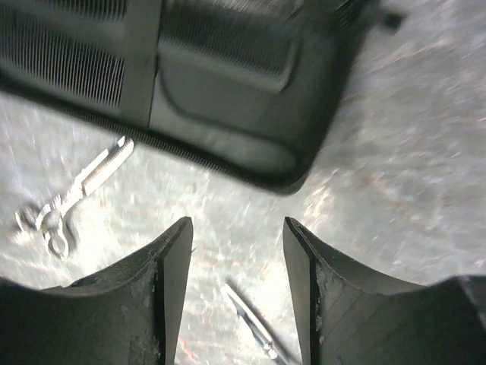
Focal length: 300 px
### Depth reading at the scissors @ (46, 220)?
Its depth is about 0.254 m.

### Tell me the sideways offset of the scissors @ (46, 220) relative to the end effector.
0.166 m to the left, roughly.

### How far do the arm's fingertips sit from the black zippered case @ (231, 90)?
Distance is 0.071 m.

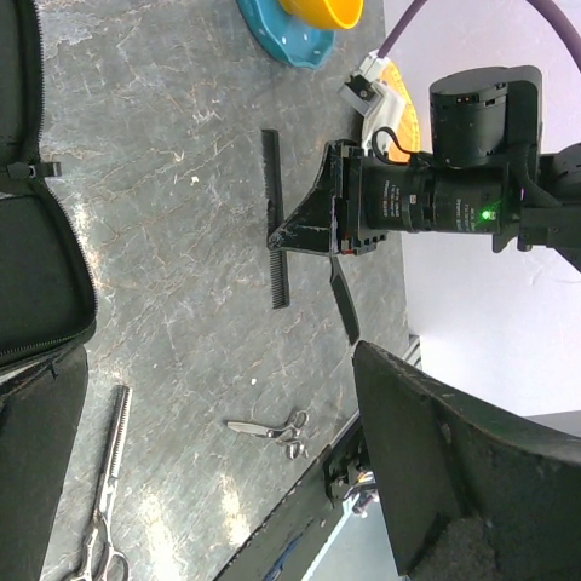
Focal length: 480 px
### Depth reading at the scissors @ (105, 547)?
Its depth is about 0.330 m.

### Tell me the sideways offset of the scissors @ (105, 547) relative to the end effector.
0.082 m to the left, roughly.

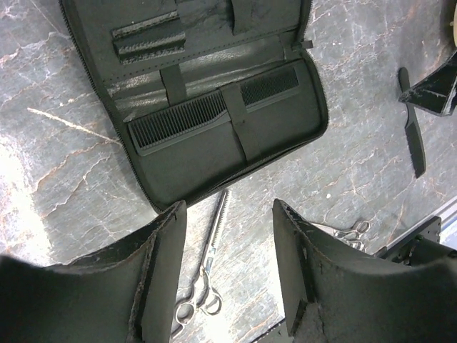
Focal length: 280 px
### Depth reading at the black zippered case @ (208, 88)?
Its depth is about 0.256 m.

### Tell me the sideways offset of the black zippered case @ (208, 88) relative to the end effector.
0.020 m to the left, roughly.

